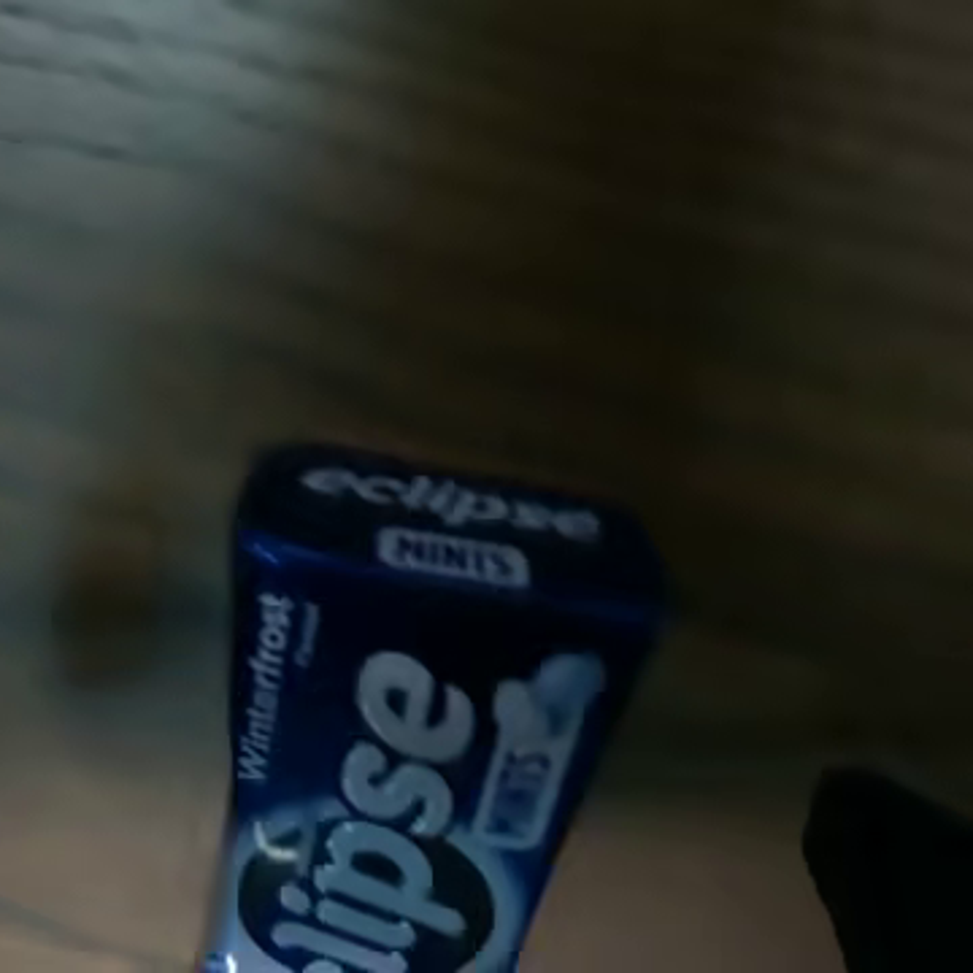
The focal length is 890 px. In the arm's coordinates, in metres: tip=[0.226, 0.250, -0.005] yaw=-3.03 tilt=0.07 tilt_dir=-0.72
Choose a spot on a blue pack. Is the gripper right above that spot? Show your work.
Blue pack: at (425, 731)
Going straight down, the gripper lands at: (408, 766)
Offset right in the image ≈ 0.003 m
Offset up in the image ≈ 0.015 m
Image right, in the arm's axes = (cos(yaw), sin(yaw)) = (cos(-3.03), sin(-3.03)) = (-0.994, -0.111)
Image up, in the arm's axes = (-sin(yaw), cos(yaw)) = (0.111, -0.994)
Move = offset right × image right + offset up × image up = 0.003 × (-0.994, -0.111) + 0.015 × (0.111, -0.994) = (-0.001, -0.015) m
Goal = tip + move = (0.226, 0.250) + (-0.001, -0.015) = (0.225, 0.235) m
Length of the move = √((-0.001)² + (-0.015)²) = 0.015 m
Lined up (within 0.02 m)? 0.015 < 0.02, so yes
